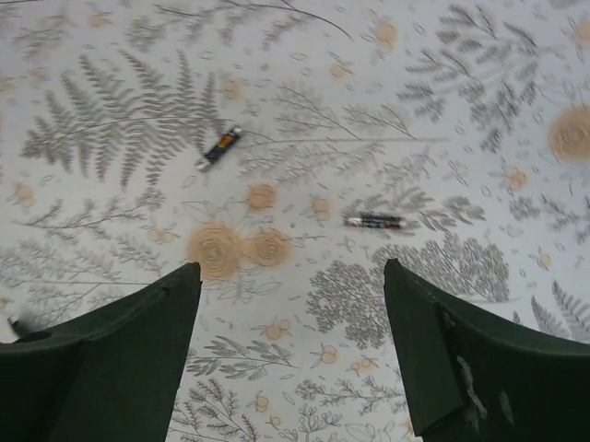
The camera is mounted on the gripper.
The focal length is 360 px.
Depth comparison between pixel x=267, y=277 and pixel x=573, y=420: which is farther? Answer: pixel x=267, y=277
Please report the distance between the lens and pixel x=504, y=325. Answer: 8.4 centimeters
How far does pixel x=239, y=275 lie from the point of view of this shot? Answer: 27.9 centimeters
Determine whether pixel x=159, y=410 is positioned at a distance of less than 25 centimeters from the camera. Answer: yes
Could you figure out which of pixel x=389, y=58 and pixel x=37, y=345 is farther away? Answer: pixel x=389, y=58
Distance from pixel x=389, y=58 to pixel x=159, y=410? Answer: 25.3 centimeters
